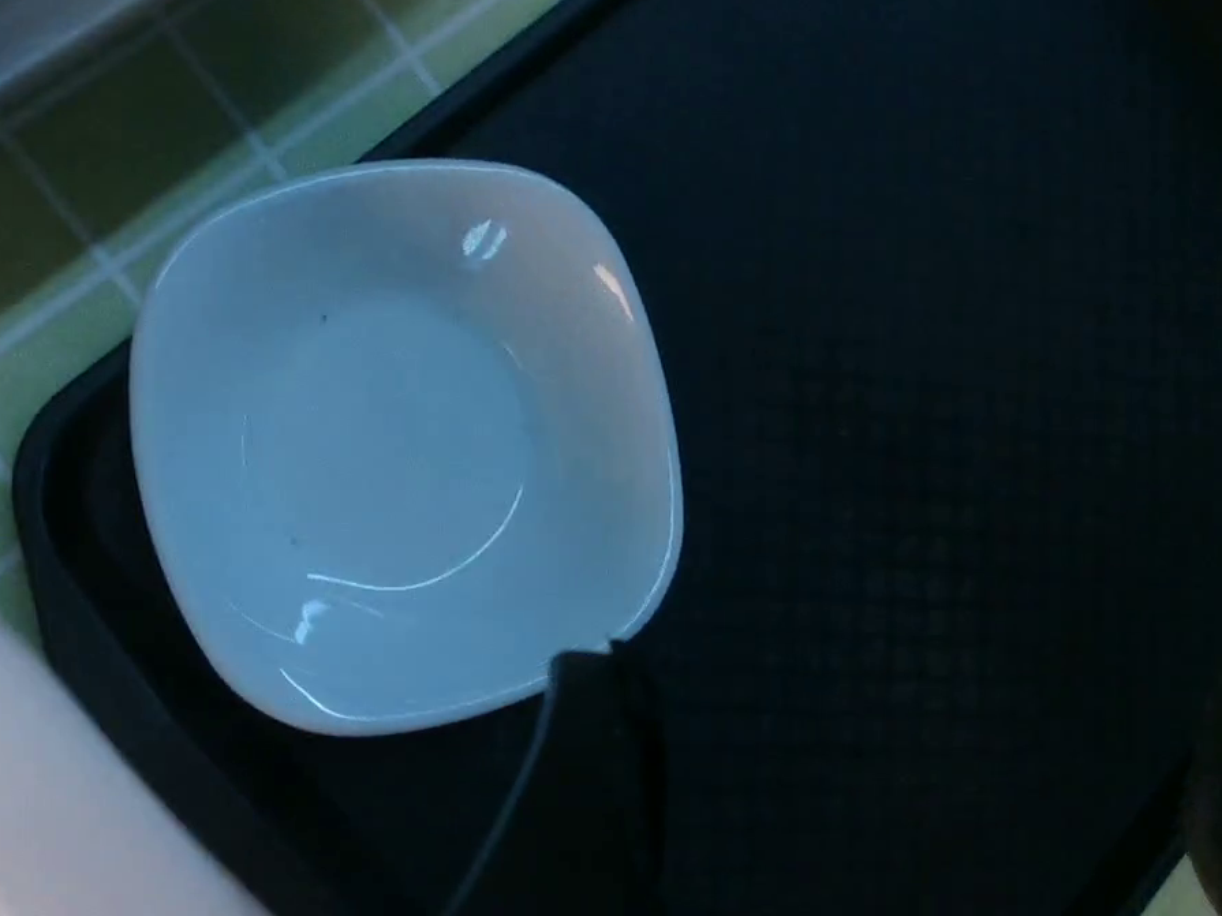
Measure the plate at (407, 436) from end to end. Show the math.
True size ≈ 13.0 cm
Endpoints: (334, 172), (474, 714)
Apparent size = √((474 − 334)² + (714 − 172)²) = 560 px
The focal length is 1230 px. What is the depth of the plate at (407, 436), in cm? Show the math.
Depth = focal length × true size ÷ apparent size = 1230 × 13.0 ÷ 560 = 28.6 cm
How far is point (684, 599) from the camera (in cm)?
33.0
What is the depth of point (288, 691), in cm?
26.9
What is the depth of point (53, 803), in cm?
14.4
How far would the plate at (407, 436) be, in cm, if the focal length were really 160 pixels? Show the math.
Depth = focal length × true size ÷ apparent size = 160 × 13.0 ÷ 560 = 3.7 cm
